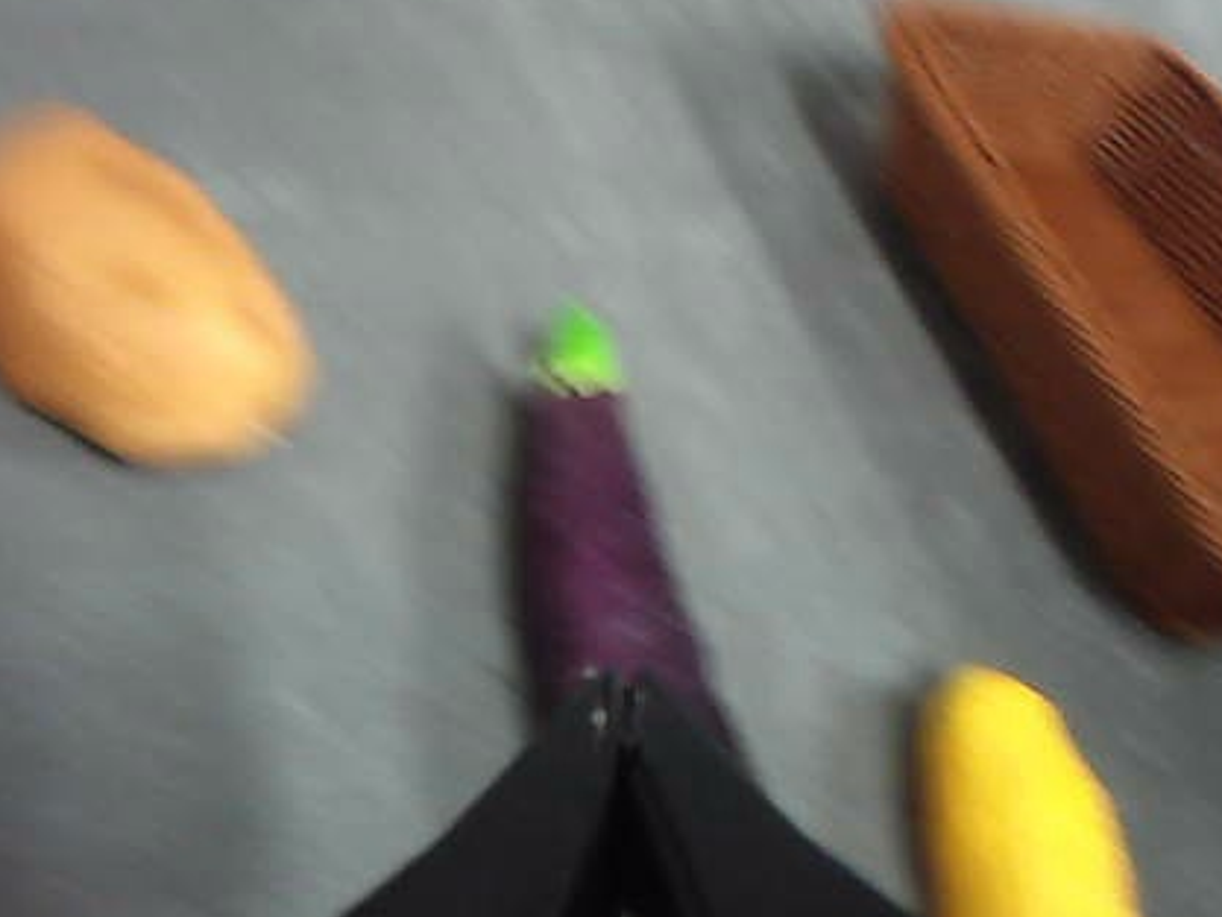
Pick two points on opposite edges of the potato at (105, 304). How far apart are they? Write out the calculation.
True size ≈ 6.1 cm
Opposite edges: (10, 386), (215, 211)
Apparent size = √((215 − 10)² + (386 − 211)²) = 270 px
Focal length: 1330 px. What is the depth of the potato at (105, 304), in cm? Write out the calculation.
Distance = focal length × true size / apparent size = 1330 × 6.1 / 270 = 30.0 cm
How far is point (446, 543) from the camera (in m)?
0.347
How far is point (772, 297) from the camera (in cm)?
47.1
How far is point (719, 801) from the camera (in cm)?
10.2
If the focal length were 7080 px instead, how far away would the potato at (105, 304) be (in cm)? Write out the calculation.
Distance = focal length × true size / apparent size = 7080 × 6.1 / 270 = 160.0 cm
